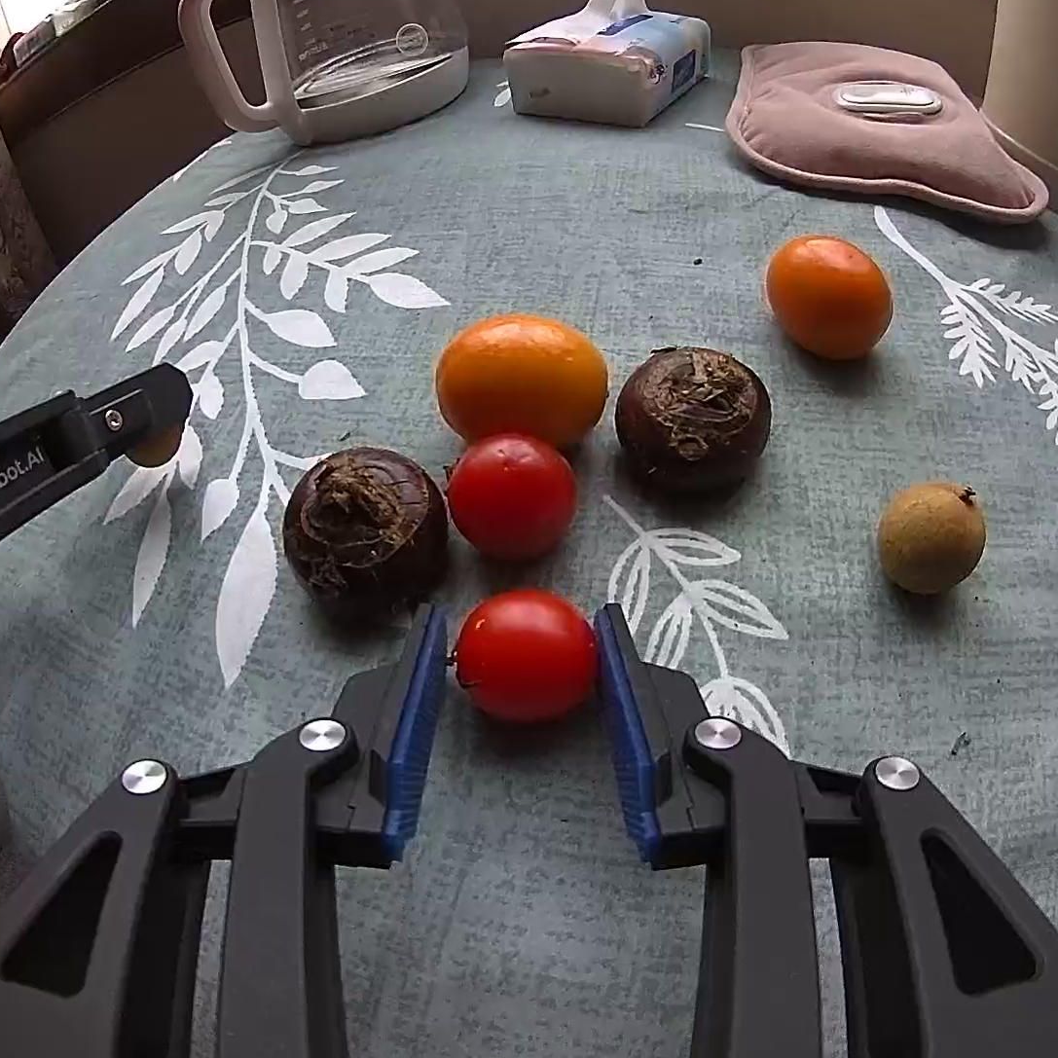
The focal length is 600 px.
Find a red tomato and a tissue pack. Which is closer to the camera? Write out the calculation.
Red tomato: at (527, 656), depth ≈ 10.7 cm
Tissue pack: at (609, 67), depth ≈ 27.3 cm
Depths: 10.7 < 27.3
Closer to the camera: red tomato
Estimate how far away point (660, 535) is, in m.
0.142
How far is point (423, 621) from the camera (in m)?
0.112
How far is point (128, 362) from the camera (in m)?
0.229
